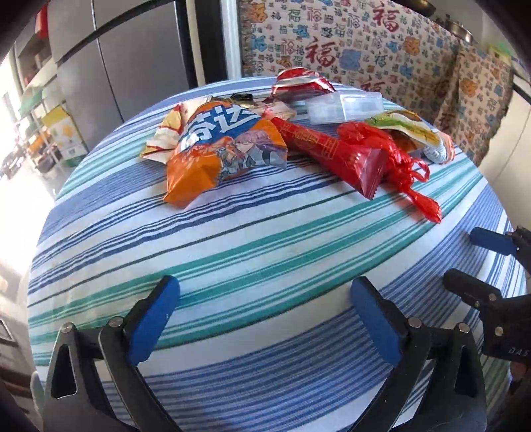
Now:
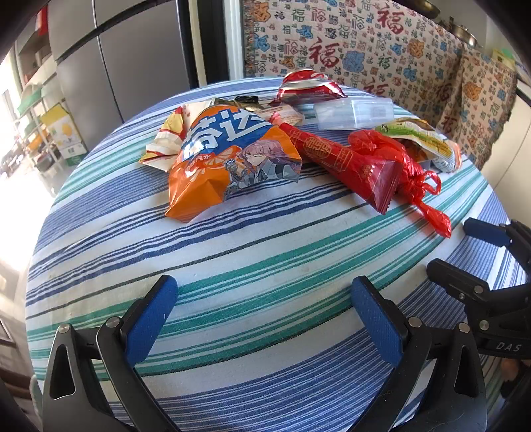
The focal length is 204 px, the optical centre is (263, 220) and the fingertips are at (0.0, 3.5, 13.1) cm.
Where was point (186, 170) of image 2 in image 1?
[182, 160]
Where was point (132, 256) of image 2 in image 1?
[132, 240]
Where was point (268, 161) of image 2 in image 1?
[255, 148]
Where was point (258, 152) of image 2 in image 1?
[246, 140]
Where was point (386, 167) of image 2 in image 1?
[373, 155]
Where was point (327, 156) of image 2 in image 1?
[315, 146]
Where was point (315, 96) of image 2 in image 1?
[306, 93]
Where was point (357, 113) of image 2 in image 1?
[346, 107]
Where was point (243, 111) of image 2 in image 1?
[236, 106]
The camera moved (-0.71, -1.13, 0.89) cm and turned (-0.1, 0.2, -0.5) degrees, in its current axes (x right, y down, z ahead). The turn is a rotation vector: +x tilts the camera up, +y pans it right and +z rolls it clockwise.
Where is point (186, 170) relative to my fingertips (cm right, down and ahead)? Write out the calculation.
Match in image 1: (182, 160)
Lens distortion: too large to triangulate
Estimated depth ≈ 11.9 cm
Right of the camera ≈ -4.9 cm
Down from the camera ≈ -3.1 cm
Offset = (right, down, depth) − fingertips = (-4.9, -3.1, 11.9) − (0.0, 3.5, 13.1) = (-4.9, -6.6, -1.2) cm
Between the fingers? no
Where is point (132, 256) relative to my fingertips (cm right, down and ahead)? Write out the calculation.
Match in image 1: (132, 240)
Lens distortion: too large to triangulate
Estimated depth ≈ 12.4 cm
Right of the camera ≈ -9.5 cm
Down from the camera ≈ 2.6 cm
Offset = (right, down, depth) − fingertips = (-9.5, 2.6, 12.4) − (0.0, 3.5, 13.1) = (-9.5, -0.9, -0.7) cm
Between the fingers? no
